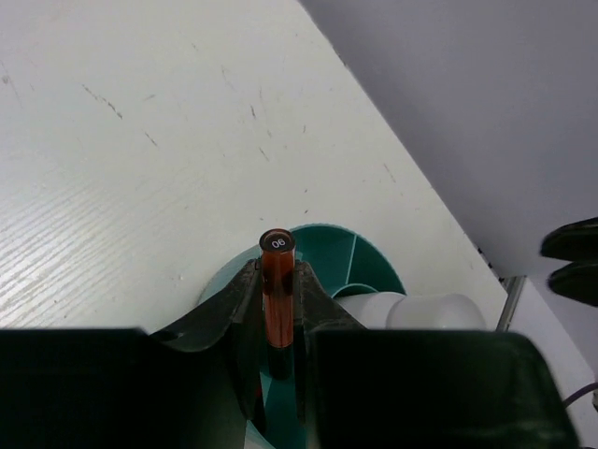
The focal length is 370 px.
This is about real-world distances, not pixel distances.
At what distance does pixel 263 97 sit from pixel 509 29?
0.875 ft

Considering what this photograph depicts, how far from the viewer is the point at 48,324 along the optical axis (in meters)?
0.231

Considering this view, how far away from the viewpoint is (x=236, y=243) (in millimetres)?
316

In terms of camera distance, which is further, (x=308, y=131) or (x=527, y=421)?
(x=308, y=131)

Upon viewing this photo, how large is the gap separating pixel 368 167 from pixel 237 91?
0.172 meters

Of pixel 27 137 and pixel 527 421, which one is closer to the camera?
pixel 527 421

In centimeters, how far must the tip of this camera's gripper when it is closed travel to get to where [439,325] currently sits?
7.3

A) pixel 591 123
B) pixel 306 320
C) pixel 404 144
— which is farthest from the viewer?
pixel 404 144

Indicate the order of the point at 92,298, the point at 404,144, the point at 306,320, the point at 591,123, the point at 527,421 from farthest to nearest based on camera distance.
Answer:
the point at 404,144 > the point at 591,123 > the point at 92,298 > the point at 306,320 > the point at 527,421

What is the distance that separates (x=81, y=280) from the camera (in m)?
0.248

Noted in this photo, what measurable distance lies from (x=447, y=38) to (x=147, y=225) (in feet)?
1.261

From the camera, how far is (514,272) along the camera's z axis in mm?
557

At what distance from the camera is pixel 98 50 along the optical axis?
293 millimetres

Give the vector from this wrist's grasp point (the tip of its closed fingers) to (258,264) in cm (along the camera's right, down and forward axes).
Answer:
(-0.7, -0.3, -1.3)

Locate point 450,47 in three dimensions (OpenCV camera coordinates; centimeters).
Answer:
(18.3, -20.8, 41.8)

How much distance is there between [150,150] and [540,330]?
58.3cm

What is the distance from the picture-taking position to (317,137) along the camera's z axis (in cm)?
39.8

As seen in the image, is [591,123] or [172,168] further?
[591,123]

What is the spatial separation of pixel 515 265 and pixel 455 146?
0.214 metres

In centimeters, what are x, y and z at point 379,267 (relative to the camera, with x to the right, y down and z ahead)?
(6.6, 3.0, 27.7)

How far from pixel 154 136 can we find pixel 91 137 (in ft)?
0.155

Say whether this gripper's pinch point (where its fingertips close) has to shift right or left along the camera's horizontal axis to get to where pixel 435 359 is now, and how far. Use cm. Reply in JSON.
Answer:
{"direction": "right", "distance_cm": 1.8}

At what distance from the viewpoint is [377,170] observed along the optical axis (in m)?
0.437

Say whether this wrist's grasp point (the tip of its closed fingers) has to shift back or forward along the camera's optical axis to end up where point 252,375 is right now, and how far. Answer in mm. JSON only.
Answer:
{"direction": "back", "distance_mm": 47}

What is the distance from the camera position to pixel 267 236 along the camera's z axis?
0.441 ft

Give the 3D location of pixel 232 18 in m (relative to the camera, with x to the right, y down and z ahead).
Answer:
(-0.062, -0.217, 0.376)

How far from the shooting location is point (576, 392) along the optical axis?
547 millimetres
